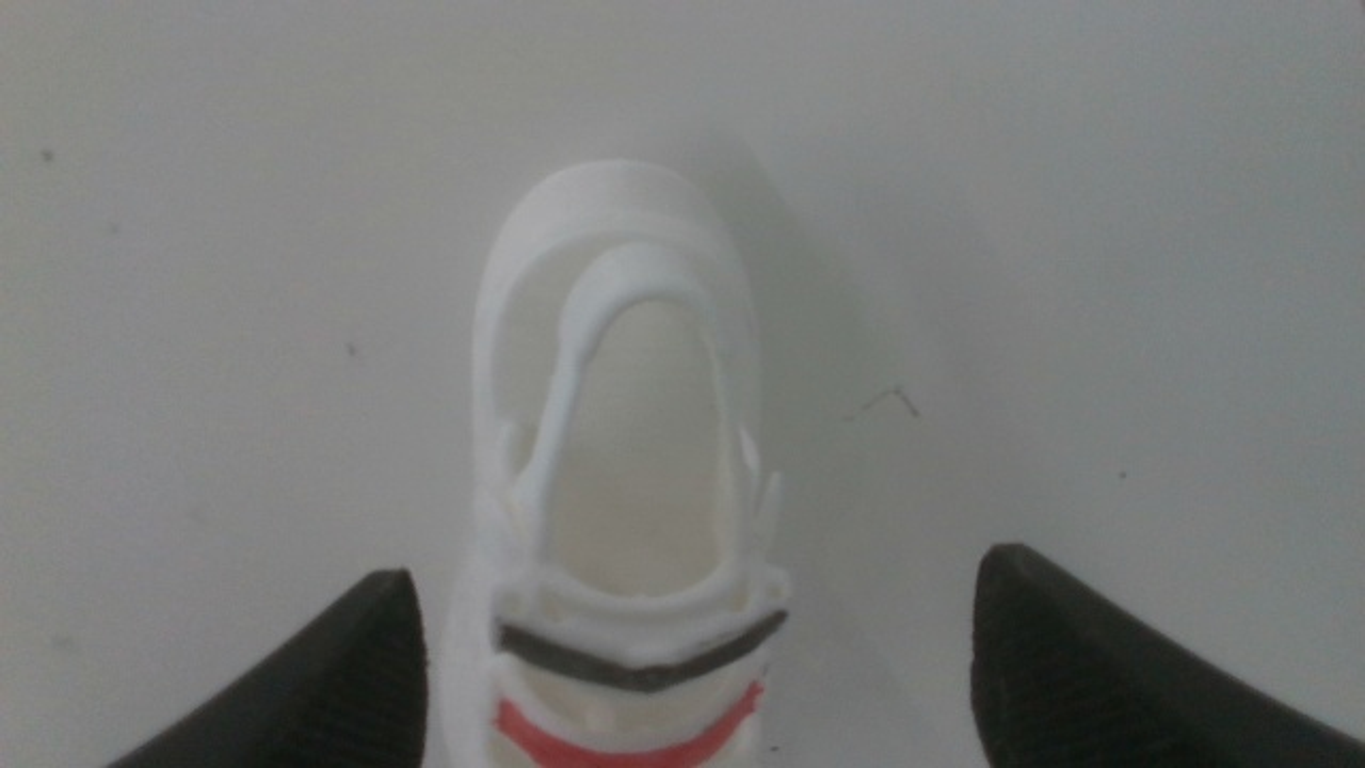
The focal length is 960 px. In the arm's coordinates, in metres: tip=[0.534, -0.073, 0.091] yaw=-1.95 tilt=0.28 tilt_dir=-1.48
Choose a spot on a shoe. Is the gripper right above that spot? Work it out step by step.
Shoe: at (630, 513)
Spot straight below the gripper: (646, 521)
Gap right in the picture ≈ -0.002 m
Gap up in the picture ≈ -0.001 m
Picture right, in the arm's axes = (cos(yaw), sin(yaw)) = (cos(-1.95), sin(-1.95)) = (-0.370, -0.929)
Picture up, in the arm's axes = (-sin(yaw), cos(yaw)) = (0.929, -0.370)
Move = gap right × picture right + gap up × picture up = -0.002 × (-0.370, -0.929) + (-0.001) × (0.929, -0.370) = (0.000, 0.002) m
New position = tip + move = (0.534, -0.073) + (0.000, 0.002) = (0.534, -0.071) m
Length of the move = √(0.000² + 0.002²) = 0.002 m
Lined up (within 0.02 m)? 0.002 < 0.02, so yes
